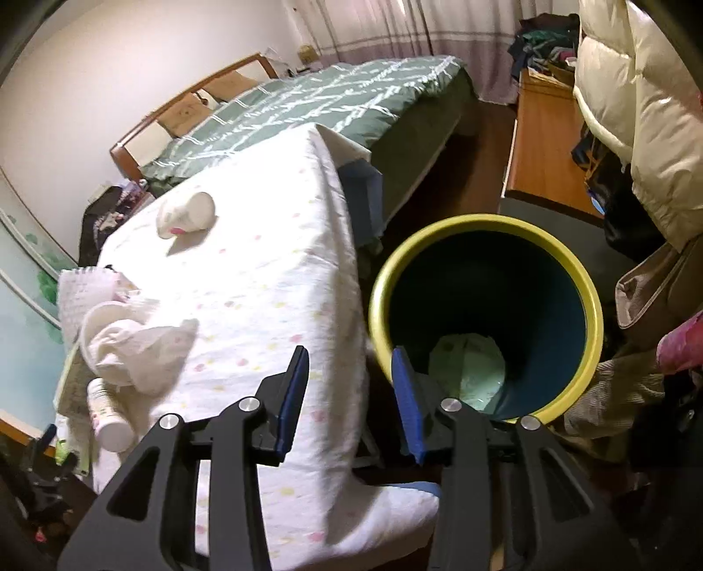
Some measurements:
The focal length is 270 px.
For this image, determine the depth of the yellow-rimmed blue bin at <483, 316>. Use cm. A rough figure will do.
37 cm or so.
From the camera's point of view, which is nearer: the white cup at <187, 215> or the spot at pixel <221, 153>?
The white cup at <187, 215>, I think.
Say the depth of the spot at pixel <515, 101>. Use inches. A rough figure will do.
The camera is 68 in from the spot at pixel <515, 101>.
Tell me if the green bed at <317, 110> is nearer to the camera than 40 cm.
no
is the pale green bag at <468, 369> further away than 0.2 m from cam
yes
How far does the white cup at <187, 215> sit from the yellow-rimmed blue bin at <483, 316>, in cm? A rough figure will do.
The distance is about 45 cm.
